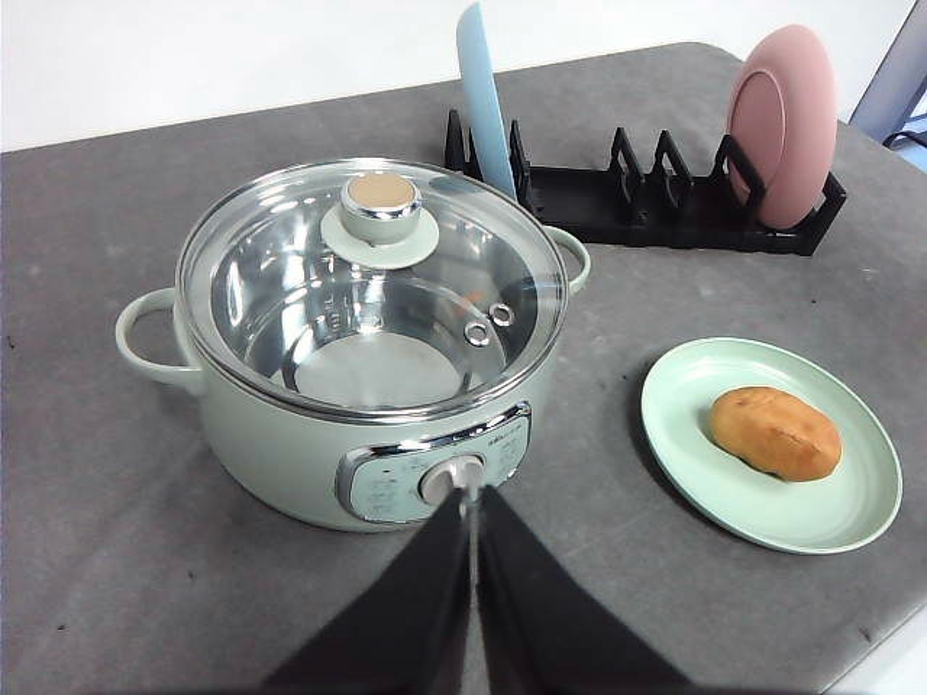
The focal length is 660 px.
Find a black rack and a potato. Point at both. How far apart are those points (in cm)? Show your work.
Black rack: at (626, 206), depth ≈ 71.4 cm
Potato: at (764, 426), depth ≈ 49.2 cm
Difference across the image ≈ 21.9 cm
Depth difference = 71.4 − 49.2 = 22.2 cm
Total distance = √(difference across the image² + depth difference²) = √(21.9² + 22.2²) = 31.2 cm
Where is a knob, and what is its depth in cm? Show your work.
Pixel: (461, 471)
Opposite edges: (420, 490), (482, 465)
Size in pixels = √((482 − 420)² + (490 − 465)²) = 67 px
Real size ≈ 3.8 cm
Distance = focal length × real size / size in pixels = 660 × 3.8 / 67 = 37.4 cm
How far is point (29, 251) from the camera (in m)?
0.593
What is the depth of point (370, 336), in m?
0.519
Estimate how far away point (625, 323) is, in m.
0.623
